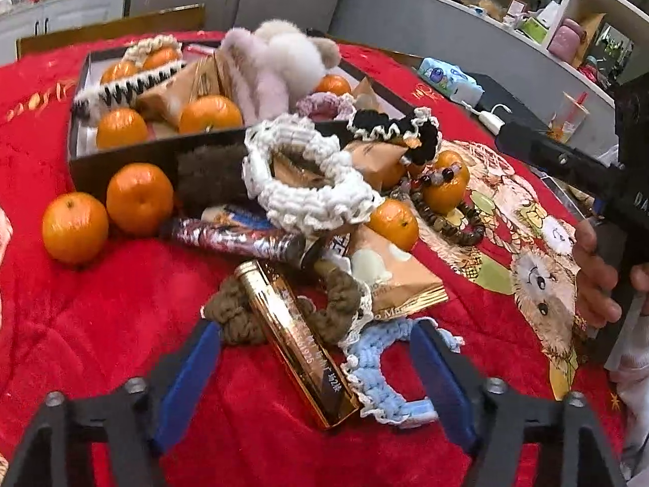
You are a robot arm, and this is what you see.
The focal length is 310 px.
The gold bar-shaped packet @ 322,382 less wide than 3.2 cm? yes
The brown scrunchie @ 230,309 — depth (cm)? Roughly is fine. 13
